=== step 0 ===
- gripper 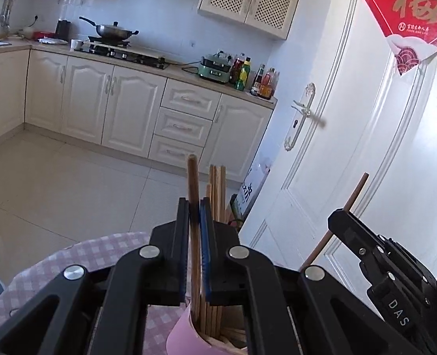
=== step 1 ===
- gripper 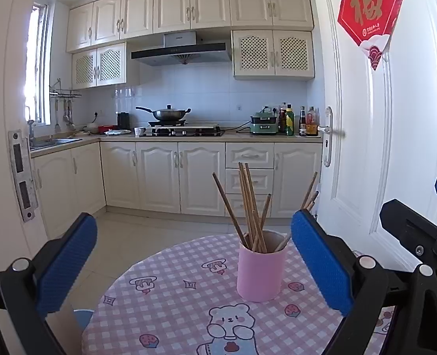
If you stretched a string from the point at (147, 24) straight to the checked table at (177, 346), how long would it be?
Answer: Looks like 237.5 centimetres.
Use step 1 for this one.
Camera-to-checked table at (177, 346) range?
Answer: It's 28.4 centimetres away.
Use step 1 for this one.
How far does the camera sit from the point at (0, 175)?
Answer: Roughly 23.0 centimetres.
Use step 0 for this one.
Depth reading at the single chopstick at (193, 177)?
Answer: It's 13.8 centimetres away.
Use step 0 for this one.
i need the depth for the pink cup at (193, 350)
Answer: I'd estimate 19.5 centimetres.
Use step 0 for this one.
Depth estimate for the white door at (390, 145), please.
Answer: I'd estimate 44.3 centimetres.
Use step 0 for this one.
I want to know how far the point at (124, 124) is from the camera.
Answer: It's 170.3 centimetres away.
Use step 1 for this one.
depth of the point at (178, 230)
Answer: Roughly 202.3 centimetres.
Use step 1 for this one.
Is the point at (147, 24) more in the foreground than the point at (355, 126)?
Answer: No.
